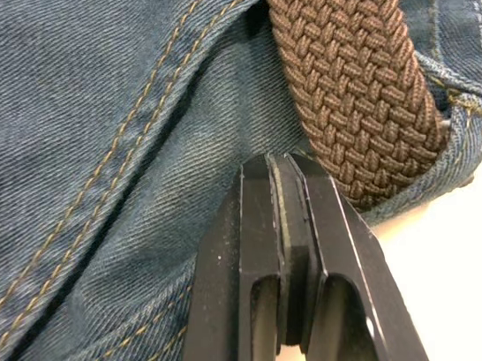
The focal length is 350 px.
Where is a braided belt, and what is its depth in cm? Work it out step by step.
Location: (370, 116)
Edge pixels: (287, 82), (411, 42)
Apparent size = √((411 − 287)² + (82 − 42)²) = 130 px
Physical size ≈ 3.2 cm
Distance from the camera = focal length × physical size ÷ apparent size = 350 × 3.2 ÷ 130 = 8.6 cm
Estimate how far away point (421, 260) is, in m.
0.098
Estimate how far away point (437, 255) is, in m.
0.099
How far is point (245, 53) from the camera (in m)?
0.096
